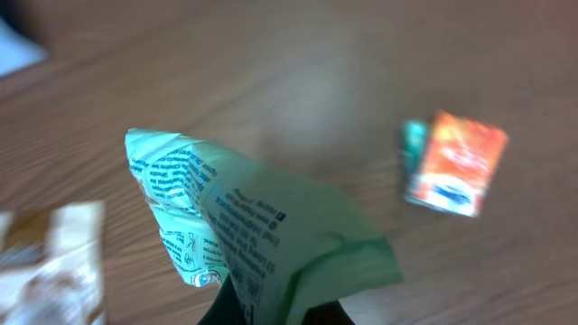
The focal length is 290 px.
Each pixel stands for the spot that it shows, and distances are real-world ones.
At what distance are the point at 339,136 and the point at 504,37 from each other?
0.596 feet

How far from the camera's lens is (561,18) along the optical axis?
0.889 feet

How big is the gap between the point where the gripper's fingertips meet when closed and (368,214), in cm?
21.9

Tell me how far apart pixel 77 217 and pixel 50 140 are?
3.67 inches

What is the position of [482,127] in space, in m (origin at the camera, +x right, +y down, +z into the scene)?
(0.161, -0.028, 0.238)

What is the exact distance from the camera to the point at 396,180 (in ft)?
0.958

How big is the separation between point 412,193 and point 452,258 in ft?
0.289

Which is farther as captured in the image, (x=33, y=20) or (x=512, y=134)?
(x=33, y=20)

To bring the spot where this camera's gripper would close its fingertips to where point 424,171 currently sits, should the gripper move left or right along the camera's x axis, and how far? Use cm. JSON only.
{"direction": "right", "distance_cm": 12.1}

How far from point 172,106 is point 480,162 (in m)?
0.300

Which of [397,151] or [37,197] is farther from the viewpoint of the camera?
[37,197]

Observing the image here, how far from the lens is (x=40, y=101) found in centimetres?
32.9

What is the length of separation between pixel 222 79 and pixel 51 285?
0.288 meters

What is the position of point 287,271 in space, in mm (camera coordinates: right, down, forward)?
(0, 24, 64)

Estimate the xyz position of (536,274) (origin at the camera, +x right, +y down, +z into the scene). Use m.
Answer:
(0.242, 0.110, 0.282)

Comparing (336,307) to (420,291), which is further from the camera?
(420,291)

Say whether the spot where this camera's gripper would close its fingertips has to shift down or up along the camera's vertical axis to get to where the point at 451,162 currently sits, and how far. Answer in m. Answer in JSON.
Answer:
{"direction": "up", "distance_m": 0.034}

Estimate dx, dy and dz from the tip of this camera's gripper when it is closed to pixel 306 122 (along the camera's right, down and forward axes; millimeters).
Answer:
(21, -75, 204)

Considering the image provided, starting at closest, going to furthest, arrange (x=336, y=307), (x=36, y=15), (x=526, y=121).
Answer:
(x=336, y=307) → (x=526, y=121) → (x=36, y=15)

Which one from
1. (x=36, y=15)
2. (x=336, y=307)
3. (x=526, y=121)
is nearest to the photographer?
(x=336, y=307)

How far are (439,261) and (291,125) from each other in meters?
0.202

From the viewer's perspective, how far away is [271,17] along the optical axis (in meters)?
0.299

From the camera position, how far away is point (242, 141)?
0.306 meters

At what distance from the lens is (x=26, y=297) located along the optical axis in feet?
1.033

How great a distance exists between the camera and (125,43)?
12.45 inches

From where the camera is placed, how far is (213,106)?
308 mm

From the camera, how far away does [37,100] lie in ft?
1.082
